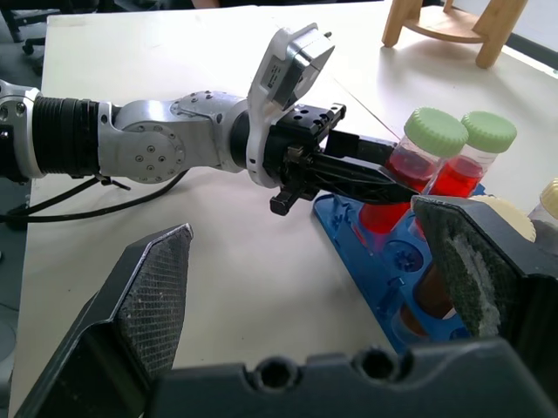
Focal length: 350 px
Q: I'm checking: the spot at pixel (114,132) further than 10 cm from the camera?
A: Yes.
Q: Now determine: the spot at pixel (479,302) or the spot at pixel (555,131), which is farther from the camera?
A: The spot at pixel (555,131).
Q: Next: the spot at pixel (462,275) or the spot at pixel (318,185), which is closer to the camera?
A: The spot at pixel (462,275).
Q: How far does the spot at pixel (261,165) lie from the point of view of this shot?
A: Around 24.1 cm.
Q: what is distance of the spot at pixel (405,333) to the camera
A: Around 22.7 cm.
